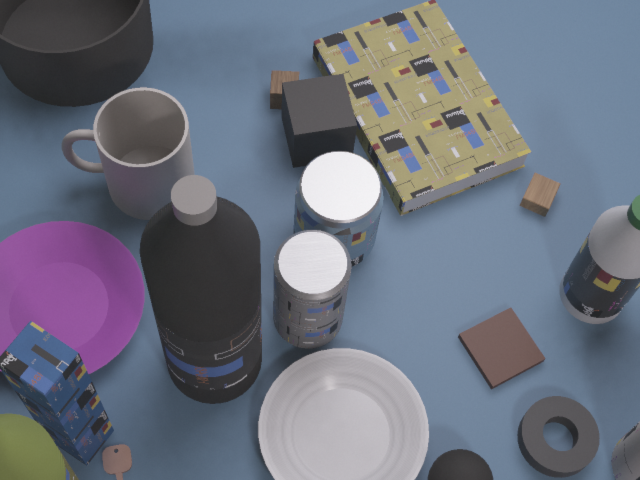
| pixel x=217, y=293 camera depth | 74.1 cm |
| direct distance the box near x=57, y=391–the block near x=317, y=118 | 39.4 cm |
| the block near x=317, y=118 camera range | 102.0 cm |
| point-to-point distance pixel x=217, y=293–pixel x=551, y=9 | 62.2 cm |
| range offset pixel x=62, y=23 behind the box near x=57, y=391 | 36.8 cm |
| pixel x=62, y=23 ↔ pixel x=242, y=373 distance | 46.6 cm |
